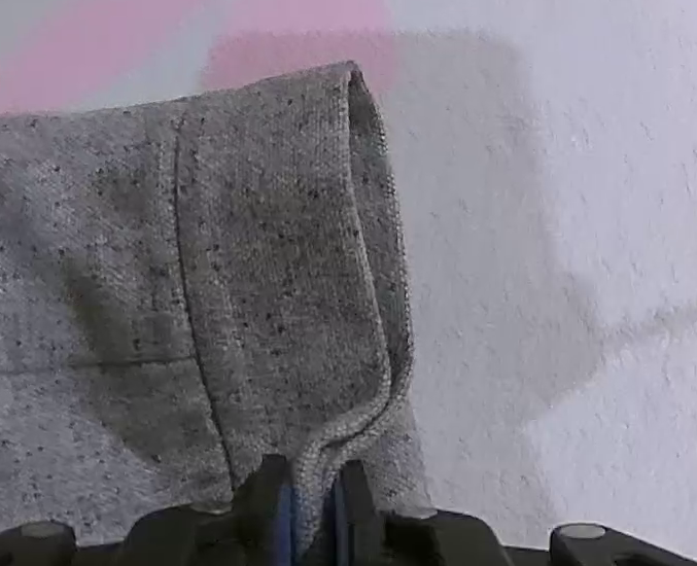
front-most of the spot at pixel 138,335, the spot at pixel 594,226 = The spot at pixel 138,335
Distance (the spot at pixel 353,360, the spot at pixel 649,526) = 7 centimeters
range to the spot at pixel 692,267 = 17 centimeters
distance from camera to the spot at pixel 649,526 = 14 centimeters
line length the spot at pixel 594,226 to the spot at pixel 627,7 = 9 centimeters
